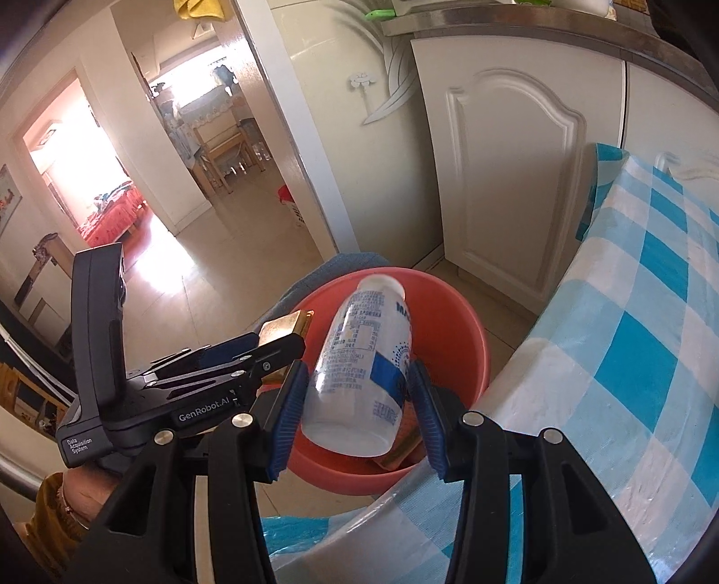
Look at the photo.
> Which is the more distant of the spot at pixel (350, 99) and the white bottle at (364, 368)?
The spot at pixel (350, 99) is farther.
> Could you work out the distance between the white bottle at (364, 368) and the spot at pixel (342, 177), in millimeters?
Straight line: 552 millimeters.
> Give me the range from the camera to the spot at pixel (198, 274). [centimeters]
About 143.6 centimeters.
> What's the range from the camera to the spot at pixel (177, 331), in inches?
Roughly 46.5 inches.
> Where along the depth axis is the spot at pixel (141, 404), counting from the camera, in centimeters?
About 9.1 centimeters.
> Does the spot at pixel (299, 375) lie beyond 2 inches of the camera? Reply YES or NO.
YES.
